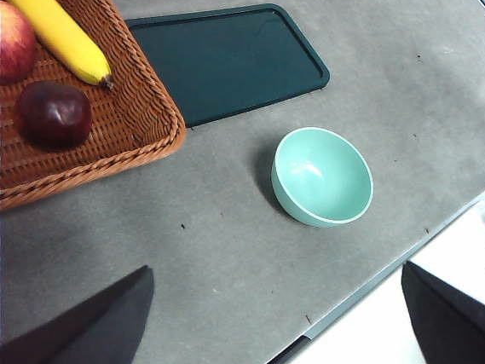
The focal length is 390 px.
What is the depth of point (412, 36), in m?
0.742
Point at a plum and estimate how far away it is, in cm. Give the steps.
Position in the image: (52, 113)
Endpoints: (53, 81), (53, 151)
Apparent span = 151 - 81 = 70 px
Physical span ≈ 6.1 cm
Depth = focal length * physical span / apparent span = 390 * 6.1 / 70 = 34.0 cm
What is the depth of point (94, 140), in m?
0.390
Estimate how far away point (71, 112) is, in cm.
33.1
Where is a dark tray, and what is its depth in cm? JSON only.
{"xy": [224, 60], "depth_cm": 52.0}
